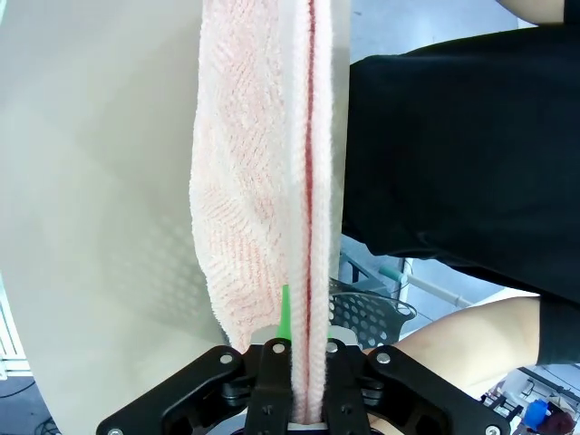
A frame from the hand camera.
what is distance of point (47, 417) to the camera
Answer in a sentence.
From the viewpoint of this photo, point (47, 417) is 1171mm away.
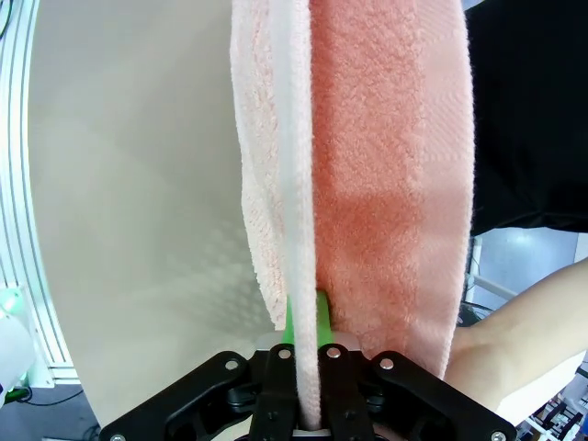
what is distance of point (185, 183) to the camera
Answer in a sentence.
From the viewpoint of this photo, point (185, 183) is 427mm away.
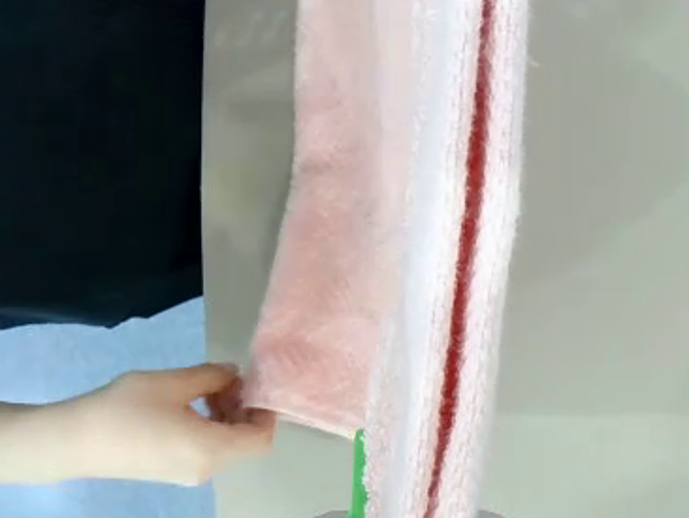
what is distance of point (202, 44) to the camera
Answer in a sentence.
From the viewpoint of this photo, point (202, 44) is 609mm away.
